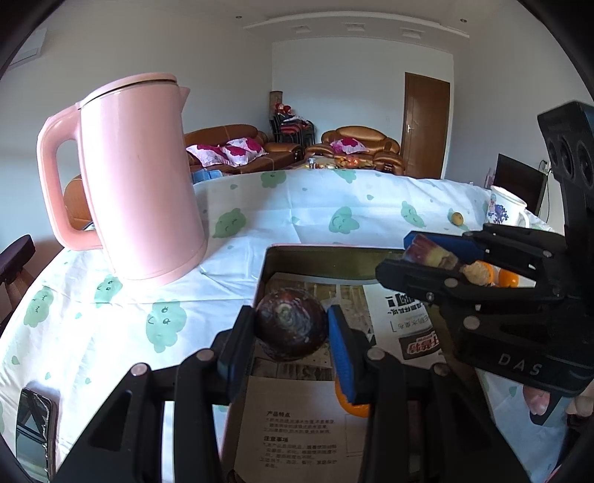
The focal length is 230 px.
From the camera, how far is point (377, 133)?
326.0cm

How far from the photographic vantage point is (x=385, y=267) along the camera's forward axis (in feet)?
0.394

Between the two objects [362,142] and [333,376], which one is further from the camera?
[362,142]

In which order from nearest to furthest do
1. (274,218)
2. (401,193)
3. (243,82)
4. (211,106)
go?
(274,218) → (401,193) → (211,106) → (243,82)

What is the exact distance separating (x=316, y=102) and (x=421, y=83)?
6.856ft

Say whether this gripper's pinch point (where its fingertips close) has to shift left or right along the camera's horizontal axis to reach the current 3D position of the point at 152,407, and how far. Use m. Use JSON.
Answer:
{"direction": "left", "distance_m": 0.046}

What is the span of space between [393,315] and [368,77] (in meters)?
4.526

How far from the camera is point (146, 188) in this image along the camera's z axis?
18.3cm

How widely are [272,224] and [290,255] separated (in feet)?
0.425

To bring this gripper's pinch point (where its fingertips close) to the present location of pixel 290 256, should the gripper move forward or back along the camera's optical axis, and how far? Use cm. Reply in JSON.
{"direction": "forward", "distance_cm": 9.1}

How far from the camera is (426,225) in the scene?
35.8 cm

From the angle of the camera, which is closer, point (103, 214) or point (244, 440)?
point (244, 440)

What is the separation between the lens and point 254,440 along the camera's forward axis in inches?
4.16

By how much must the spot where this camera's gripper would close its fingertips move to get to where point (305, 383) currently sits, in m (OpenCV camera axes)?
(0.011, 0.057, 0.012)

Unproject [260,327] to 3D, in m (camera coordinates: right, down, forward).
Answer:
(-0.016, 0.037, 0.112)

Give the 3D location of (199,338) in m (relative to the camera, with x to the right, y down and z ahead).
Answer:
(-0.077, 0.072, 0.173)

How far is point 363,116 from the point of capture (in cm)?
346.8

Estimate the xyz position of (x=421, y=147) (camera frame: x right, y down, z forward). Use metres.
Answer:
(2.433, -1.982, 3.381)

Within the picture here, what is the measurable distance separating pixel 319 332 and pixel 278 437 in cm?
7.9

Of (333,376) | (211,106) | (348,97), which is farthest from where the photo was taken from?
(348,97)

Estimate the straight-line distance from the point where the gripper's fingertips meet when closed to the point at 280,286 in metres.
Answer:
0.092

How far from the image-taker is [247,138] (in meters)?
2.867

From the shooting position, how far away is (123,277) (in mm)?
219

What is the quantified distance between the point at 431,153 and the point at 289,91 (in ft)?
9.903

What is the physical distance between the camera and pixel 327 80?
3327mm

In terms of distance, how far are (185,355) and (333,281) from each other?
0.159 metres

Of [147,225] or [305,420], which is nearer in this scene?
[305,420]
